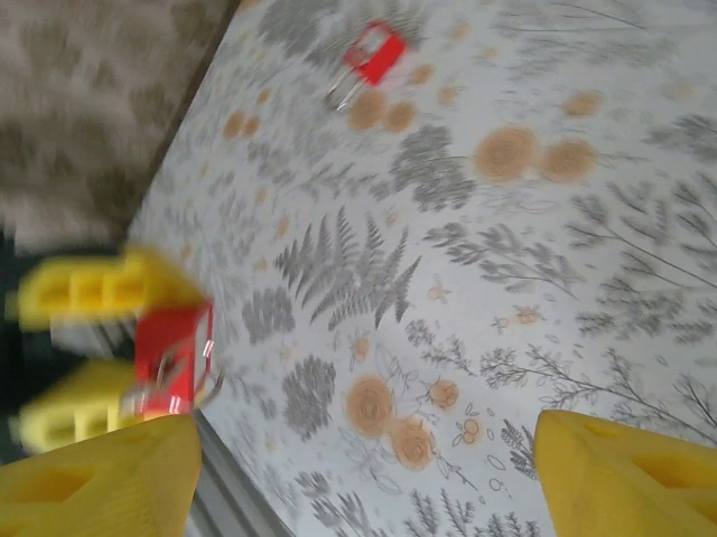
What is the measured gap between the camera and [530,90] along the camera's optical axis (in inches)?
11.55

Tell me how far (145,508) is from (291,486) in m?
0.281

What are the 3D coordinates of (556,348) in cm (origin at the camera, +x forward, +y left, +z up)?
(24.0, -10.7, -4.4)

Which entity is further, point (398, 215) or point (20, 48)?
point (20, 48)

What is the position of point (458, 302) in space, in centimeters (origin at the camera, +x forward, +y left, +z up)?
(28.3, -6.3, -2.2)

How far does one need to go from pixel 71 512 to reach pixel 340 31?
47.9 cm

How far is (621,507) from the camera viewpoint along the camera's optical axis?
65 millimetres

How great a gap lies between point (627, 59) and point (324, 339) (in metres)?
0.275

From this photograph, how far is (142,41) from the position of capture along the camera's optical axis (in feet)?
2.061

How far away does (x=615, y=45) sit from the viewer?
26.6 centimetres

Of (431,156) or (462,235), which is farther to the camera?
(431,156)

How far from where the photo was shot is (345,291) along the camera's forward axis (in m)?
0.346

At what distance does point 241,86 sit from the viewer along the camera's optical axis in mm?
546

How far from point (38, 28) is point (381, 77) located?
47.8 cm

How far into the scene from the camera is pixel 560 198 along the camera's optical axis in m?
0.261

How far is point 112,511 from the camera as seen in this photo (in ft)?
0.207

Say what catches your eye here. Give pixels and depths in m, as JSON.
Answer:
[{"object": "held padlock", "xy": [174, 358], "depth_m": 0.161}, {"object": "red padlock", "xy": [375, 50], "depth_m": 0.373}]

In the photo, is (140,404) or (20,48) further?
(20,48)
